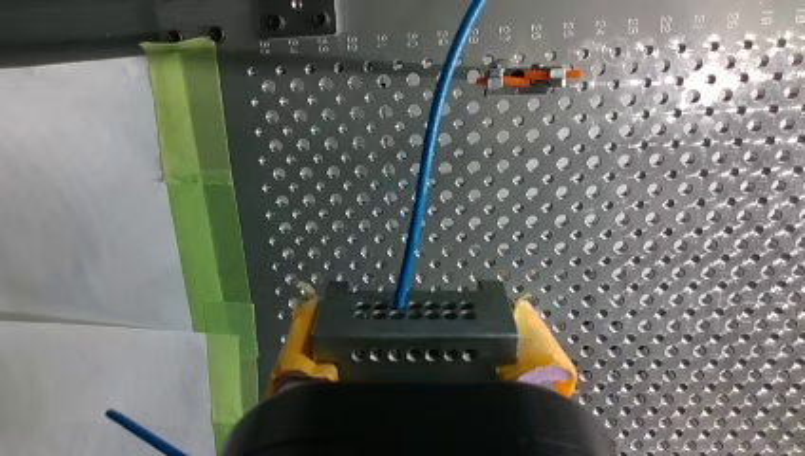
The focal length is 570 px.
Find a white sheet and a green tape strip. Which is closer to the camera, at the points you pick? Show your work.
White sheet: pixel (78, 371), depth ≈ 48.2 cm
Green tape strip: pixel (183, 61), depth ≈ 39.5 cm
Comparison: 39.5 < 48.2
Closer: green tape strip
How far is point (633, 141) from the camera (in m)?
0.38
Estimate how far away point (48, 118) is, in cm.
41.8
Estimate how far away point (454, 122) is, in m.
0.39
